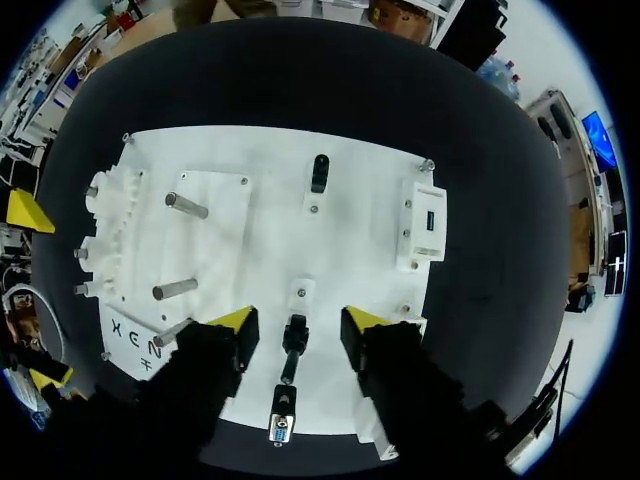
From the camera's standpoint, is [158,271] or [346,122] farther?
[346,122]

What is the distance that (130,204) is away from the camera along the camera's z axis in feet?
0.415

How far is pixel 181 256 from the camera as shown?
5.20 inches

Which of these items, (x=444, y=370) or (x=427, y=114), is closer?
(x=444, y=370)

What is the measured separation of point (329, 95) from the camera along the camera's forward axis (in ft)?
0.509

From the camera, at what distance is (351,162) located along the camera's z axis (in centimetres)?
14.4

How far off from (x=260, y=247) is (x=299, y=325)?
0.057 meters

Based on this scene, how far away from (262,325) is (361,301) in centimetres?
6.9

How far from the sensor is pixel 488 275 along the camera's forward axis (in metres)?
0.144

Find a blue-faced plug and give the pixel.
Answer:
(281,426)

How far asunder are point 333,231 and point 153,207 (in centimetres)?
14.3

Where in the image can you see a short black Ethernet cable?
(293, 350)

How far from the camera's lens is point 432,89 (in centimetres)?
16.1

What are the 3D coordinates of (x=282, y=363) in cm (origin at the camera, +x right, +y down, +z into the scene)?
(-1.9, 9.2, 13.0)

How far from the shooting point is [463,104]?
16.0cm

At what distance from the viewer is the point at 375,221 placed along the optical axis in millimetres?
139

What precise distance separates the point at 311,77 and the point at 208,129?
0.104 meters

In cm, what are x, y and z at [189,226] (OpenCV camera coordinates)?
(-8.5, -0.6, 13.4)
